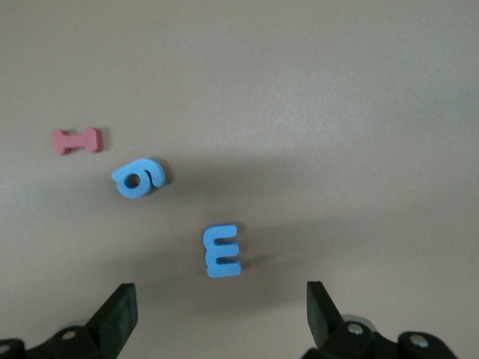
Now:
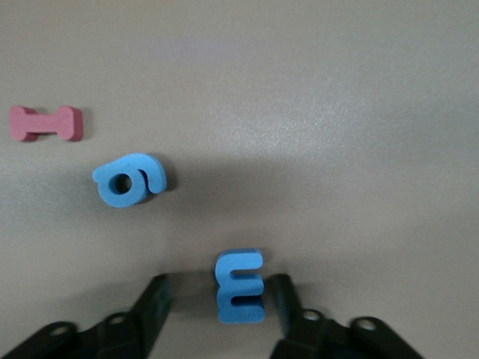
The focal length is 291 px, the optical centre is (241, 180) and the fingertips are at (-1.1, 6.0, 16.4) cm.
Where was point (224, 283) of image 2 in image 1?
[210, 248]
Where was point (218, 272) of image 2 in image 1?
[205, 241]
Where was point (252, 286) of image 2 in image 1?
[230, 249]
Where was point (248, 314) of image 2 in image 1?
[228, 269]
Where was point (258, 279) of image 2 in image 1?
[235, 244]
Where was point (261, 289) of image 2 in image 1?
[237, 252]
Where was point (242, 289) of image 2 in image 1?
[223, 252]
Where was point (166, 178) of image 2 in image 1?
[164, 175]
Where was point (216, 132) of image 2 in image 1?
[199, 139]
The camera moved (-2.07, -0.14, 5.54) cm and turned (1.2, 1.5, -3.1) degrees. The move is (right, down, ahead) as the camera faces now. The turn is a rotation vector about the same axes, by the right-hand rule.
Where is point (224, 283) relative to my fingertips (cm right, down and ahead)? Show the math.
Match in image 1: (210, 248)
Lens distortion: small
Without the rotation = (210, 248) rotated by (-1.2, -1.5, 3.1) degrees = (198, 253)
Shift in y = 253 − 283 = -30 px
Pixels from centre = 253 − 180 = 73 px
Depth = (focal length × move down − pixels from centre × move ahead) / shift = (291 × (-0.14) − 73 × 5.54) / (-30) = (-40.74 − 404.42) / (-30) = -445.16 / (-30) = 14.8 cm
Right of the camera = (x − centre x) × depth / focal length = (224 − 241) × 14.8 / 291 = -0.9 cm
Down from the camera = (y − centre y) × depth / focal length = (283 − 180) × 14.8 / 291 = 5.2 cm
Offset = (right, down, depth) − fingertips = (-0.9, 5.2, 14.8) − (-1.1, 6.0, 16.4) = (0.2, -0.8, -1.6) cm
Between the fingers? yes
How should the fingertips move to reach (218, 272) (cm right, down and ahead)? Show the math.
Match in image 1: (205, 241)
Lens distortion: small
Without the rotation = (205, 241) rotated by (-1.2, -1.5, 3.1) degrees = (194, 245)
Shift in y = 245 − 272 = -27 px
Pixels from centre = 245 − 180 = 65 px
Depth = (focal length × move down − pixels from centre × move ahead) / shift = (291 × (-0.14) − 65 × 5.54) / (-27) = (-40.74 − 360.1) / (-27) = -400.84 / (-27) = 14.8 cm
Right of the camera = (x − centre x) × depth / focal length = (218 − 241) × 14.8 / 291 = -1.2 cm
Down from the camera = (y − centre y) × depth / focal length = (272 − 180) × 14.8 / 291 = 4.7 cm
Offset = (right, down, depth) − fingertips = (-1.2, 4.7, 14.8) − (-1.1, 6.0, 16.4) = (-0.1, -1.3, -1.6) cm
Between the fingers? maybe
